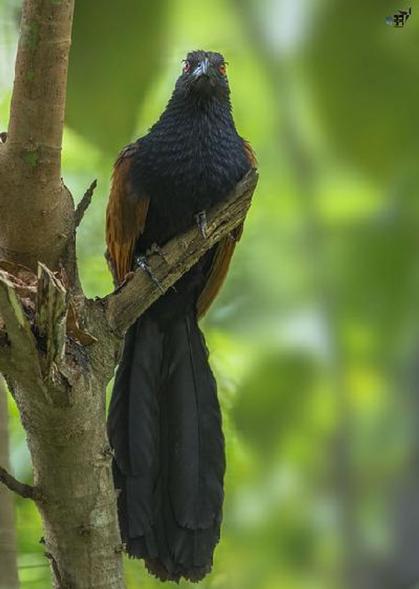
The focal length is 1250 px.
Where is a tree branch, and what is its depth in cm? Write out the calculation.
Position in the image: (176, 259)
Opposite edges: (108, 323), (257, 178)
Size in pixels = √((257 − 108)² + (323 − 178)²) = 208 px
True size ≈ 16.4 cm
Depth = focal length × true size ÷ size in pixels = 1250 × 16.4 ÷ 208 = 98.6 cm
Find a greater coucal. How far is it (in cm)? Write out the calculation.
Position in the image: (167, 331)
Opposite edges: (163, 578), (188, 55)
Size in pixels = √((188 − 163)² + (578 − 55)²) = 524 px
True size ≈ 46.5 cm
Depth = focal length × true size ÷ size in pixels = 1250 × 46.5 ÷ 524 = 110.9 cm
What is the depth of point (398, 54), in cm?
106.7
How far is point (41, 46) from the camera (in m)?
0.837
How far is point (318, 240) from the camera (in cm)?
109.3
